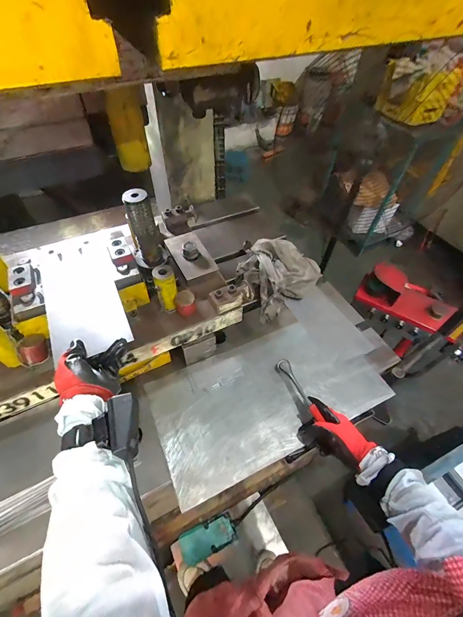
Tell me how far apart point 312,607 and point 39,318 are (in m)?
0.600

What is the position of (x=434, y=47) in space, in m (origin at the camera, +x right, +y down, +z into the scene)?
(1.081, -1.392, 1.548)

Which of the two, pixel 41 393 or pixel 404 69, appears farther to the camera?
pixel 404 69

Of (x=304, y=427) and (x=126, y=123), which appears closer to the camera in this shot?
(x=126, y=123)

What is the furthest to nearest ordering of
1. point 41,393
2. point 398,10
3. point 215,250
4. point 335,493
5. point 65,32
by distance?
point 335,493, point 215,250, point 41,393, point 398,10, point 65,32

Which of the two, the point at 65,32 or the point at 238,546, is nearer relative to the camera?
the point at 65,32

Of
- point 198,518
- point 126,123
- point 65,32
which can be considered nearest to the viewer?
point 65,32

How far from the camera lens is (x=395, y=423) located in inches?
65.16

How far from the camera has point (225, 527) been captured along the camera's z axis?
1.097m

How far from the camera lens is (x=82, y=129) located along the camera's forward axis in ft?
1.159

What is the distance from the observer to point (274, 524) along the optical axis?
117.6 centimetres

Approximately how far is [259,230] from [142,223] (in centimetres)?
56.4

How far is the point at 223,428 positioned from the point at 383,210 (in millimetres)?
2037

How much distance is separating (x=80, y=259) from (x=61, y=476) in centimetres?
40.7

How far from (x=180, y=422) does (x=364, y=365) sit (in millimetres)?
447

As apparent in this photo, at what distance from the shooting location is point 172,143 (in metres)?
0.908

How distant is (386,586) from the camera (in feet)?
0.783

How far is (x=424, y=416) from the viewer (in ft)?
5.135

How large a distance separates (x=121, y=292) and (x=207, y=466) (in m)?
0.381

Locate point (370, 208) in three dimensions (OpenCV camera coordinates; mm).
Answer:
(1010, -724, 2110)

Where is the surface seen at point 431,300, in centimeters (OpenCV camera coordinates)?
(78.3, -3.0, 114.0)

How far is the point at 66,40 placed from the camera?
140 mm

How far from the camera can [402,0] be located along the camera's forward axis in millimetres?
196
